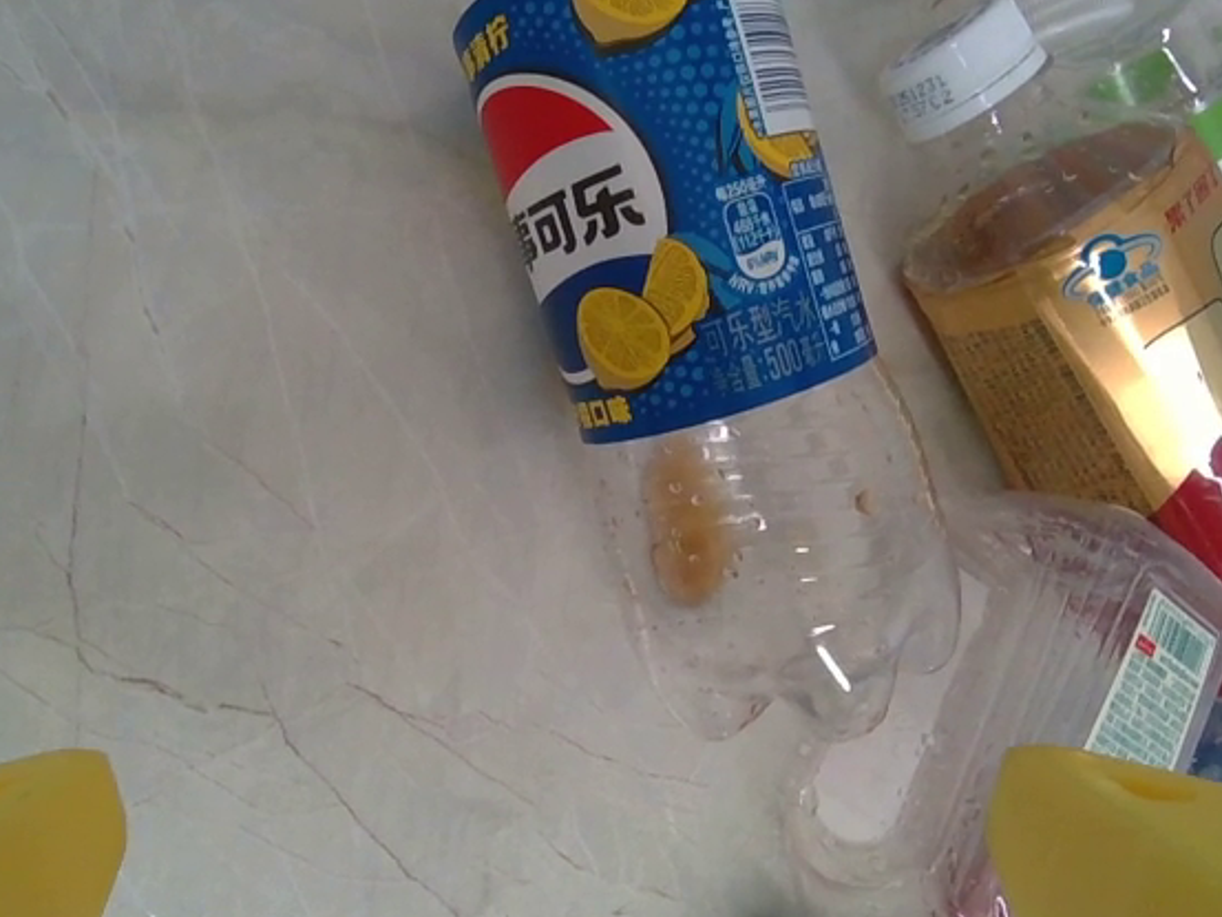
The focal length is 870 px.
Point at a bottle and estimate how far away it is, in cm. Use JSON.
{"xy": [630, 65], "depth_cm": 13.2}
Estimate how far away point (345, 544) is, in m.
0.169
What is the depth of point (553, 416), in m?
0.187
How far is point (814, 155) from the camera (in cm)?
14.4
